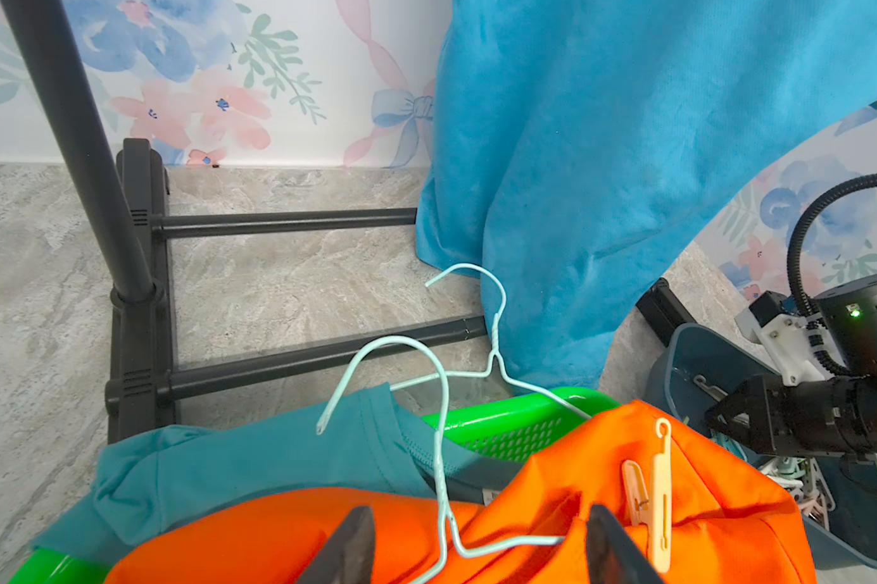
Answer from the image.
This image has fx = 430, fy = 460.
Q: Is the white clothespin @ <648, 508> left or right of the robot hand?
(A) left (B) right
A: (B) right
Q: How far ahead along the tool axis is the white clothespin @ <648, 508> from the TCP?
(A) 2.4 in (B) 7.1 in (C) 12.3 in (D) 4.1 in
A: (D) 4.1 in
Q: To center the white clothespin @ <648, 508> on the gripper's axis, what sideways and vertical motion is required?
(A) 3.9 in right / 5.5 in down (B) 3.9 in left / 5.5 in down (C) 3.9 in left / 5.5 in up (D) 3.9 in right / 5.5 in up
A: (A) 3.9 in right / 5.5 in down
